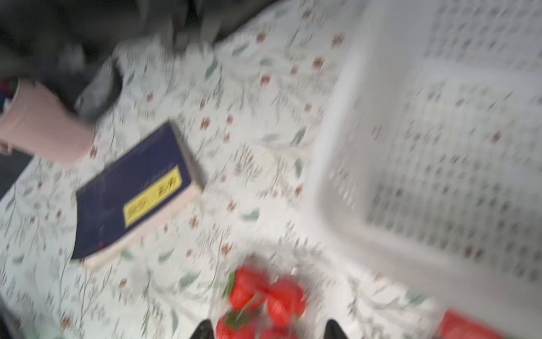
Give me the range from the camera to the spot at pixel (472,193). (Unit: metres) 0.253
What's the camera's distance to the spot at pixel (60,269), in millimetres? 372
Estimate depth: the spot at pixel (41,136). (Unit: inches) 15.2
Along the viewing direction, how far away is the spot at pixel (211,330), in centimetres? 8.0
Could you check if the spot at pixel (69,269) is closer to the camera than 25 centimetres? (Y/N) N
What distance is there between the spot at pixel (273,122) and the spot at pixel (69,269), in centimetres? 34.8
